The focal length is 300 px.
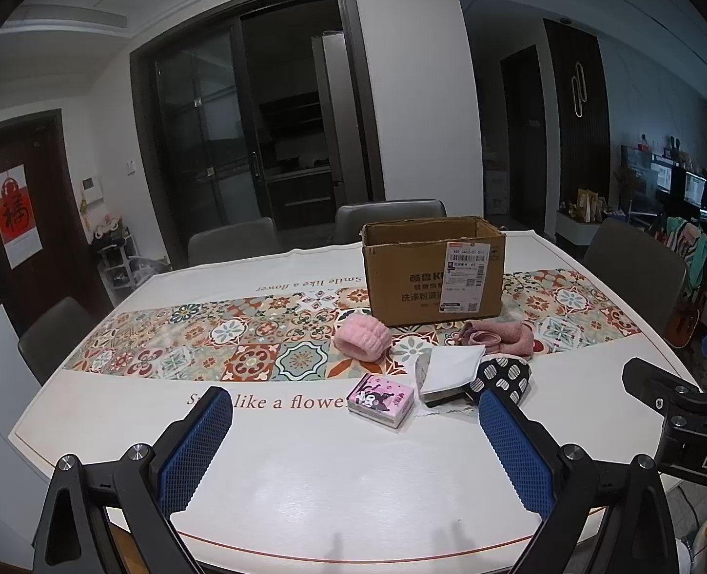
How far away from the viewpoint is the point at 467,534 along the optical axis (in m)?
0.198

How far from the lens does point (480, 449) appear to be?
285mm

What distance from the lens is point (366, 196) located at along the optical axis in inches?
69.07

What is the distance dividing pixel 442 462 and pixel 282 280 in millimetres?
602

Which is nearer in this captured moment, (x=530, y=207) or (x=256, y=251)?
(x=256, y=251)

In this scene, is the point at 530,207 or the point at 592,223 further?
the point at 530,207

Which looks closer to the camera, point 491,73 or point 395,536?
point 395,536

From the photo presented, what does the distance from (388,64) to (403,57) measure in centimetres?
9.2

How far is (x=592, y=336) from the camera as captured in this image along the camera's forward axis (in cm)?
40.0

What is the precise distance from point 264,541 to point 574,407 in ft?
1.347

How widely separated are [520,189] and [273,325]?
11.585ft

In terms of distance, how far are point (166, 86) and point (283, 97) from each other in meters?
1.950

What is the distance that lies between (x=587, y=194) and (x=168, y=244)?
132.36 inches

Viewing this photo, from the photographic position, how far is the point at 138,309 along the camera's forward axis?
2.491 feet

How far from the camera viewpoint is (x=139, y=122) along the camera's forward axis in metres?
1.427

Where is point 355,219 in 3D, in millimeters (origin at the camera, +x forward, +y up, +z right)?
(964, 222, 5)

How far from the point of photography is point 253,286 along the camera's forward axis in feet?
2.512

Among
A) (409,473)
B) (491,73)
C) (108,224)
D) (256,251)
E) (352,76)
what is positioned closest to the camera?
(409,473)

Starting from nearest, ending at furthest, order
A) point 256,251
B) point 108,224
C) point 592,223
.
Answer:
point 256,251 → point 108,224 → point 592,223

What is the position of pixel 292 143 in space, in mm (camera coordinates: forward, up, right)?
(3561, 1895, -791)

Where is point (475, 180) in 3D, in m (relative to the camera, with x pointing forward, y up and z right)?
(1.569, 0.628, 0.706)

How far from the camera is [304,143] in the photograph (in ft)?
11.641

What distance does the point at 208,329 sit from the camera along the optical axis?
60.1cm
